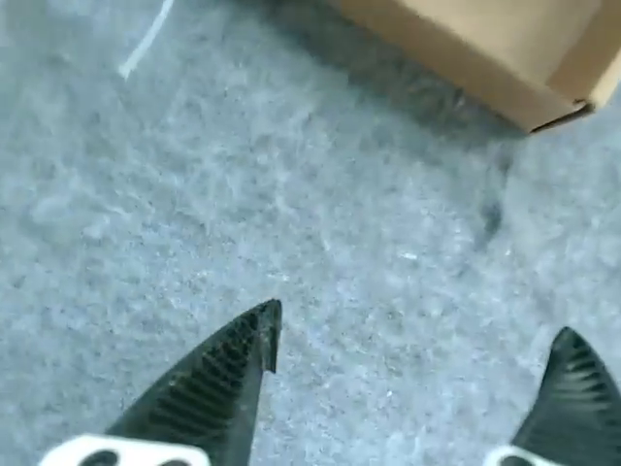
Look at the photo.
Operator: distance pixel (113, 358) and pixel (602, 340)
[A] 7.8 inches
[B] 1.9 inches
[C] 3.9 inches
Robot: A
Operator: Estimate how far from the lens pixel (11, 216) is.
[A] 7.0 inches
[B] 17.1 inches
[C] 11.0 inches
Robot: A
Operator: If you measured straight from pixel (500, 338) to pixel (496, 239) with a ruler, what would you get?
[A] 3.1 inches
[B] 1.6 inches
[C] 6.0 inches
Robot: B
